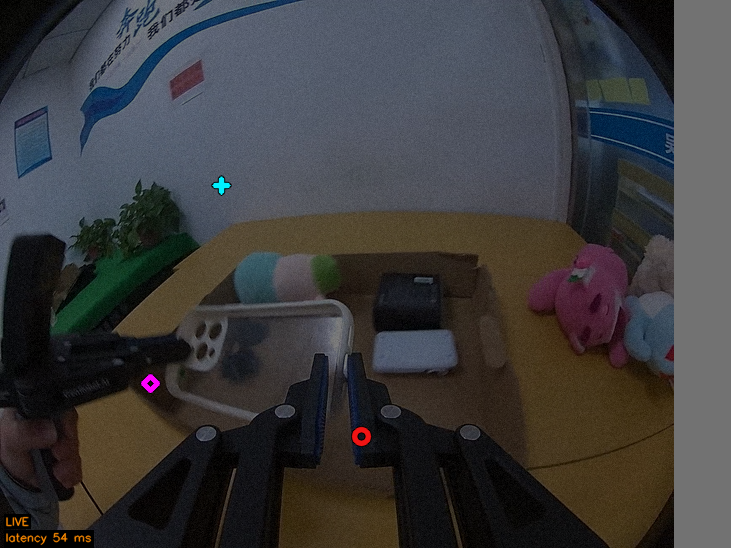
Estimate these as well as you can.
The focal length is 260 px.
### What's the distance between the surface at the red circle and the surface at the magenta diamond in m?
0.354

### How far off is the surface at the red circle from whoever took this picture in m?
0.071

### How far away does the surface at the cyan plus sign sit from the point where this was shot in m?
0.974

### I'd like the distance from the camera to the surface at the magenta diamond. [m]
0.281

